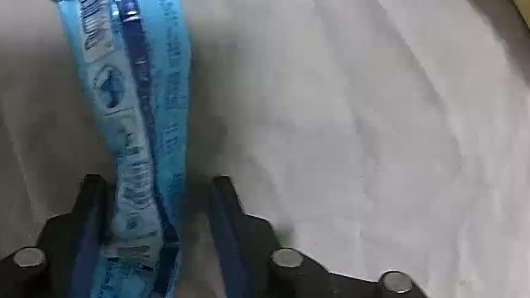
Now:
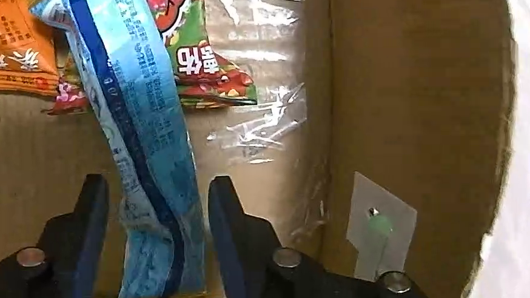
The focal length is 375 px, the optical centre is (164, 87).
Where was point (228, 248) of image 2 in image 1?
on the gripper
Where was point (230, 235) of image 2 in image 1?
on the gripper
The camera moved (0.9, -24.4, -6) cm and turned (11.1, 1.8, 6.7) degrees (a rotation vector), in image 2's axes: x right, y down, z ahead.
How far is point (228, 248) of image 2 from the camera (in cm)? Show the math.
Same point in image 1: it moves with the camera, so can't triangulate
Depth by eye: about 8.7 cm
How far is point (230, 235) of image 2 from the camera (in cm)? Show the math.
Same point in image 1: it moves with the camera, so can't triangulate
Depth by eye: about 8.7 cm
